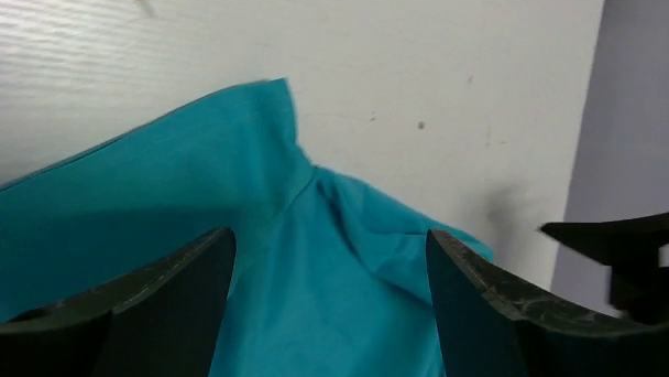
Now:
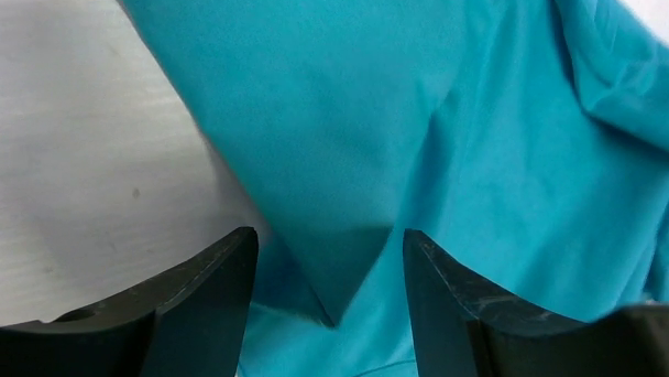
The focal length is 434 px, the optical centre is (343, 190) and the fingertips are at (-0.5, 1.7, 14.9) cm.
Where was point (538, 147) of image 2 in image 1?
[333, 305]
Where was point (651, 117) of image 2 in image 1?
[417, 279]
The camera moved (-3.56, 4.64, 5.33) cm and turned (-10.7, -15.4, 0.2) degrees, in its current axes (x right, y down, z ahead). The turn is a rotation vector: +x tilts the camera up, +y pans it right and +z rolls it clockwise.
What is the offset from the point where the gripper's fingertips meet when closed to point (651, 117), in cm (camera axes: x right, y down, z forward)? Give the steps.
In image 1: (417, 279)
Lens distortion: small
With the camera's turn undone = (417, 279) rotated by (10.7, 15.4, -0.2) degrees = (543, 200)
Disparity in x = 543 - 651 = -108 px
Pixels from centre = 543 - 343 = 200 px
Depth = (focal length * move right - pixels from centre * move ahead) / disparity = (434 * (-3.56) - 200 * 5.33) / (-108) = (-1545.04 - 1066) / (-108) = -2611.04 / (-108) = 24.2 cm
Right of the camera: about 17.4 cm
Down from the camera: about -4.1 cm
From the fingertips = (right, down, depth) - fingertips = (17.4, -4.1, 24.2) - (-0.5, 1.7, 14.9) = (17.9, -5.8, 9.3) cm
Between the fingers? no
